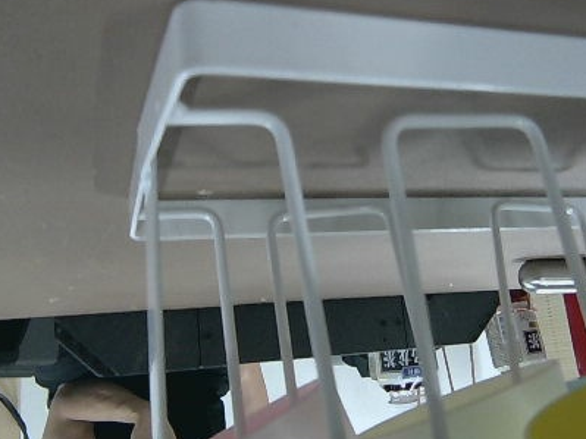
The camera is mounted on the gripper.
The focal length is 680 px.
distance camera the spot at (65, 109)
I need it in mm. That's 165 mm.
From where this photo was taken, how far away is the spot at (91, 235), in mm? 290 mm or so.
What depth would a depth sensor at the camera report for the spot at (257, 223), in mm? The spot at (257, 223) sits about 250 mm away.
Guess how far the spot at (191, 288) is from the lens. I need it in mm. It's about 451 mm away.
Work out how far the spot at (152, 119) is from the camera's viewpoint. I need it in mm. I'd say 151 mm.
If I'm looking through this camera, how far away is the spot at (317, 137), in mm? Its depth is about 192 mm.
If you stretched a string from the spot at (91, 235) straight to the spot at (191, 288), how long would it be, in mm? About 167 mm, straight-line.
